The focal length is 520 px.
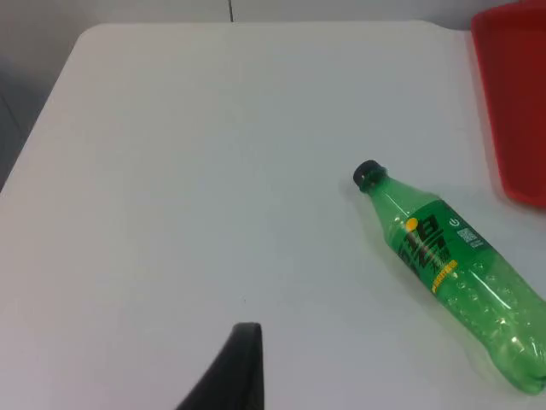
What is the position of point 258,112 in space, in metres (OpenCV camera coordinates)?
(-0.021, -0.120, 0.615)

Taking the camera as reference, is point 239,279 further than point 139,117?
No

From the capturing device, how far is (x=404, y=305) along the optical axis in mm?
444

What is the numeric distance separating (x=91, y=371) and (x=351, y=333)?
209 mm

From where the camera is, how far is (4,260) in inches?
19.14

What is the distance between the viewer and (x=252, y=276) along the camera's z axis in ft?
1.53

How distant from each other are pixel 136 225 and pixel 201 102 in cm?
19.5

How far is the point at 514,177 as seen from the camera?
1.737ft

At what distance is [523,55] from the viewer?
67.1 cm

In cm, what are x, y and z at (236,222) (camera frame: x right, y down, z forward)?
(-3.8, 0.8, 50.8)

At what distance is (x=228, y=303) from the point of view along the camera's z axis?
1.475 ft

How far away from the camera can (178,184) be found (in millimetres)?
543

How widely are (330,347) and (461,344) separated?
0.10 m

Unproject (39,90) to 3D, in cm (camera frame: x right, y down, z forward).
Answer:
(-37.3, -19.6, 83.3)

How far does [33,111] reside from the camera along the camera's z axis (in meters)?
0.87

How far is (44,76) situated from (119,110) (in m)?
0.27

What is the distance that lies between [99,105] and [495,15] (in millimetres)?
526

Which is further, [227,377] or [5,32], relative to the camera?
[5,32]

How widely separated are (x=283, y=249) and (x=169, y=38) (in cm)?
39.1

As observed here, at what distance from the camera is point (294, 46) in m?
0.70

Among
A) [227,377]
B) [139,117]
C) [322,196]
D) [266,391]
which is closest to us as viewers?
[227,377]

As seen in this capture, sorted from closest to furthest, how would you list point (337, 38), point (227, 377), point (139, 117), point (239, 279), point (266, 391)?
point (227, 377) < point (266, 391) < point (239, 279) < point (139, 117) < point (337, 38)

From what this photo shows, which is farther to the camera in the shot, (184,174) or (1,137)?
(1,137)
